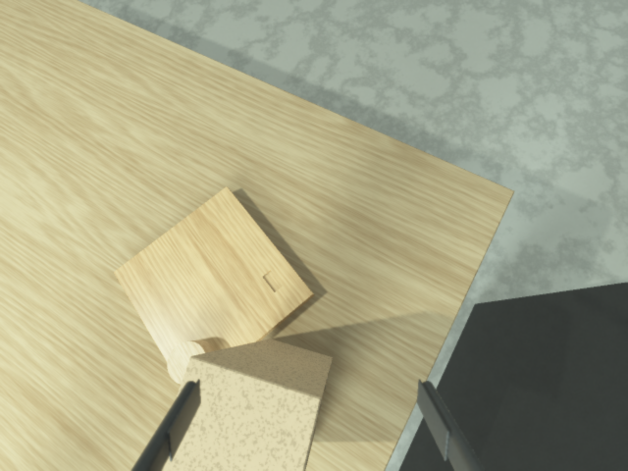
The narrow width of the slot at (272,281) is 13 mm.
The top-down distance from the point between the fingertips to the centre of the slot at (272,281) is 104 mm.
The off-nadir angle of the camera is 17 degrees.
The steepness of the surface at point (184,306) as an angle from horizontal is 0 degrees.
